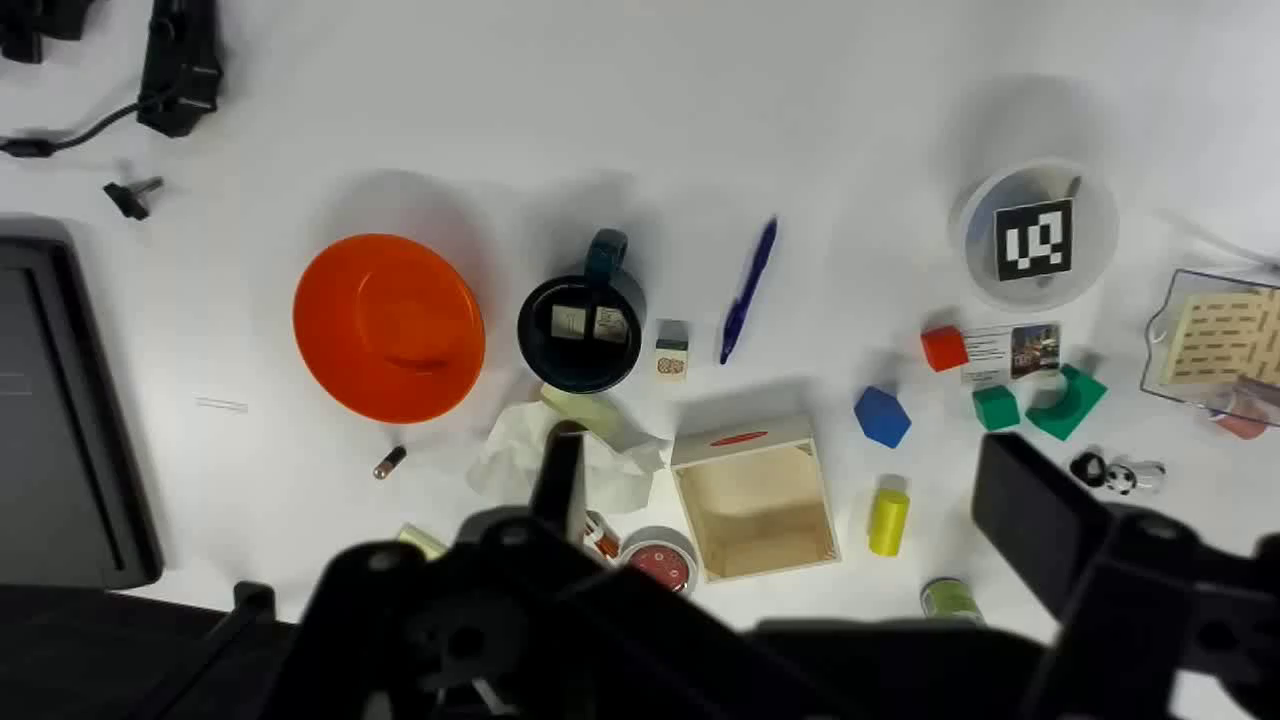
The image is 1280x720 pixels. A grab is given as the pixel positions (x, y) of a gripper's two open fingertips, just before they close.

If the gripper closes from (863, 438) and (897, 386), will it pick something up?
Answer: Yes

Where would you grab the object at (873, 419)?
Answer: [[850, 426], [912, 401]]

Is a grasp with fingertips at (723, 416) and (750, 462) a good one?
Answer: Yes

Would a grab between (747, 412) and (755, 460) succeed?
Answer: Yes

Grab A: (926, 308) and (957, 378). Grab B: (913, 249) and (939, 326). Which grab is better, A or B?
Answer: A

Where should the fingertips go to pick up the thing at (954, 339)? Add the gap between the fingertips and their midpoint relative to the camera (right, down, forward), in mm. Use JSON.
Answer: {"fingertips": [[911, 352], [970, 336]], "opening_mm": 52, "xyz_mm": [266, -19, 663]}

